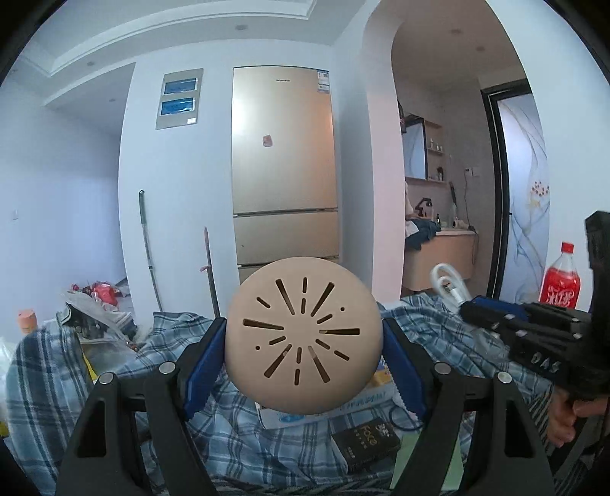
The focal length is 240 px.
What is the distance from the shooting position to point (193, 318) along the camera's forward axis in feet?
1.430

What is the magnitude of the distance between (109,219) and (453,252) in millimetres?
4057

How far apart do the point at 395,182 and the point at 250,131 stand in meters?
0.883

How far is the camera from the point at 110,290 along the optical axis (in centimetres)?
211.7

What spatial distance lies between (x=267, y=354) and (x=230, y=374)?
0.022 m

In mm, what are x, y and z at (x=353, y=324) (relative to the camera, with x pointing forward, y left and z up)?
(104, -23, -31)

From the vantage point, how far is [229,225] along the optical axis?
1546 mm

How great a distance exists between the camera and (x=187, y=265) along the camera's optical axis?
151.7 centimetres

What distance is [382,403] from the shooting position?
253mm

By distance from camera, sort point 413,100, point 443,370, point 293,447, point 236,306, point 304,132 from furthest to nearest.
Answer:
point 413,100, point 304,132, point 293,447, point 236,306, point 443,370

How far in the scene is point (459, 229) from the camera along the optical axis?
1625mm

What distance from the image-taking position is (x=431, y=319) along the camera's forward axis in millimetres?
408

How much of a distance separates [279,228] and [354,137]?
2.808 ft

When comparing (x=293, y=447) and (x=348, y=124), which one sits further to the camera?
(x=348, y=124)

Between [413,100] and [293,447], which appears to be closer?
[293,447]

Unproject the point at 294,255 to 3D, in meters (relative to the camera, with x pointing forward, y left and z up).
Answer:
(1.164, 0.050, 0.012)

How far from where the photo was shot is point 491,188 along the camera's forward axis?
58.18 inches
